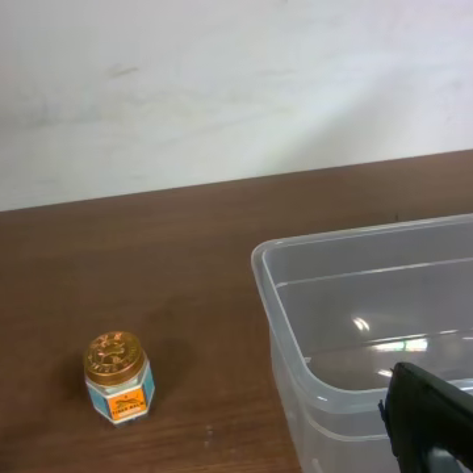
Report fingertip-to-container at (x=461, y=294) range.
The fingertips are 322 millimeters from the container at (x=461, y=294).

